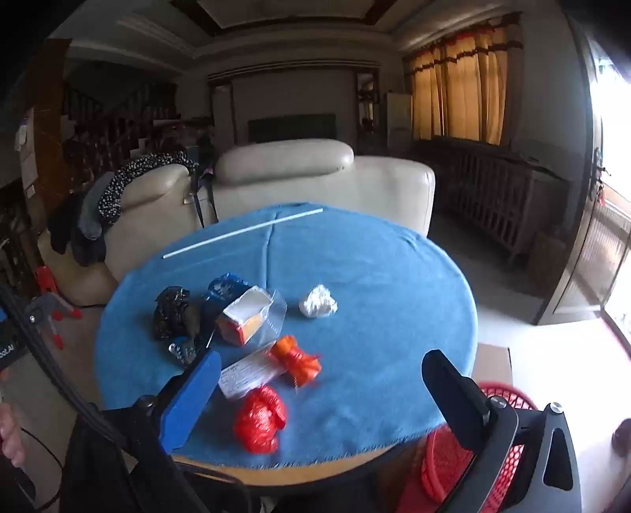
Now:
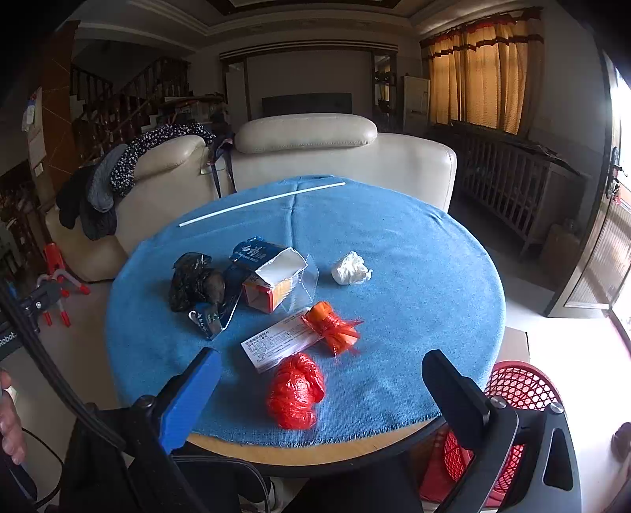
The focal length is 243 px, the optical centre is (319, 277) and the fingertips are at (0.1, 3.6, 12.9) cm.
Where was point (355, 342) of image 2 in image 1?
[316, 374]
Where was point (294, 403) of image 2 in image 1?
[255, 430]
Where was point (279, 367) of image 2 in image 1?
[245, 398]
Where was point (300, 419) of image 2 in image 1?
[261, 445]
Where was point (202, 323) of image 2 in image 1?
[180, 356]
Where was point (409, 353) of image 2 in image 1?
[371, 383]
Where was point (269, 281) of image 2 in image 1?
[238, 319]
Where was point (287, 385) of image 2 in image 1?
[249, 415]
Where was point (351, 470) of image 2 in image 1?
[314, 492]
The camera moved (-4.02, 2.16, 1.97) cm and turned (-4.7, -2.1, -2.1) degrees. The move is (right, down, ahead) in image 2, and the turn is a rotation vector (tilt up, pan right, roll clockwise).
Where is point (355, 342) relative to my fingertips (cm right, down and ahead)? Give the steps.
In image 1: (316, 374)
Lens distortion: small
With the camera's turn undone = (316, 374) rotated by (4.7, 2.1, 2.1) degrees = (322, 352)
Shift in x = 322 - 355 = -33 px
Pixels from centre = 322 - 319 = 3 px
Depth = (focal length * move right - pixels from centre * move ahead) / shift = (243 * (-4.02) - 3 * 1.97) / (-33) = (-976.86 - 5.91) / (-33) = -982.77 / (-33) = 29.8 cm
Right of the camera ≈ 4.5 cm
Down from the camera ≈ 8.2 cm
From the fingertips = (right, down, depth) - fingertips = (4.5, 8.2, 29.8) - (0.1, 3.6, 12.9) = (4.4, 4.6, 16.9) cm
Would closing now pinch that exact spot? no
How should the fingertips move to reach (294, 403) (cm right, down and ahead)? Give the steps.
In image 1: (255, 430)
Lens distortion: too large to triangulate
Depth by eye ≈ 20.5 cm
Right of the camera ≈ -2.4 cm
Down from the camera ≈ 11.7 cm
From the fingertips = (right, down, depth) - fingertips = (-2.4, 11.7, 20.5) - (0.1, 3.6, 12.9) = (-2.5, 8.1, 7.6) cm
Would closing now pinch that exact spot? no
